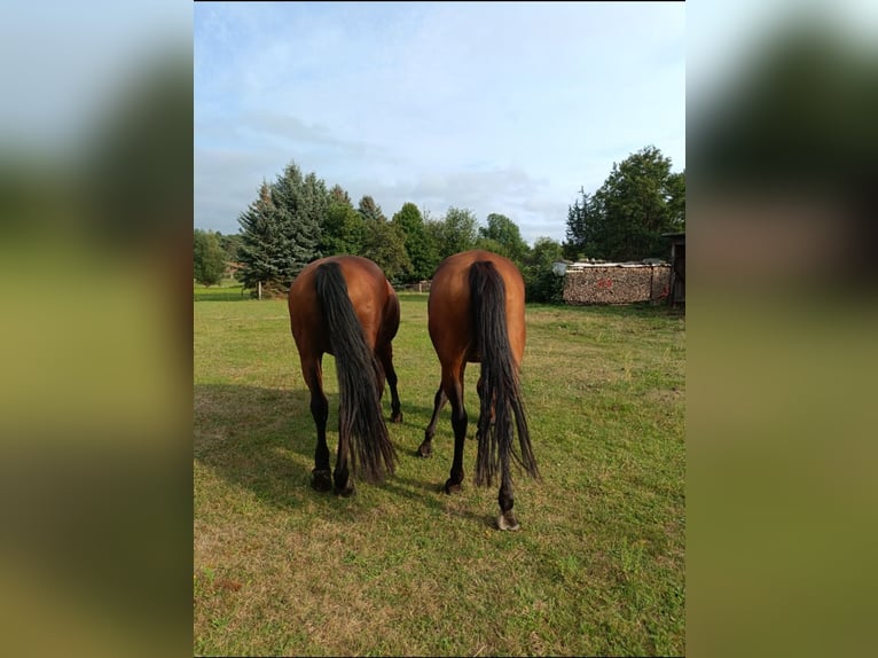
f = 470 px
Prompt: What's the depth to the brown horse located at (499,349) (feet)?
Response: 8.2

